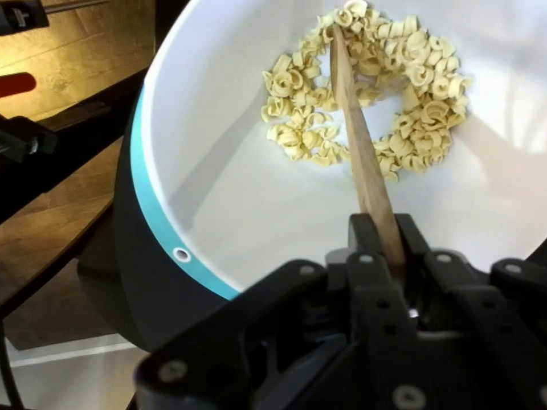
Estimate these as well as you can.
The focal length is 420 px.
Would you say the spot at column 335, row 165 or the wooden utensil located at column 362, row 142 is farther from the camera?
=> the spot at column 335, row 165
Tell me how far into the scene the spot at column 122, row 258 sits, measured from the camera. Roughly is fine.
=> 575 mm
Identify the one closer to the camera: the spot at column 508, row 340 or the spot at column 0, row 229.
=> the spot at column 508, row 340
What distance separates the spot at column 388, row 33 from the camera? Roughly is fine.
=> 320 mm
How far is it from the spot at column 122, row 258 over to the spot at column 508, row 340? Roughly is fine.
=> 553 mm
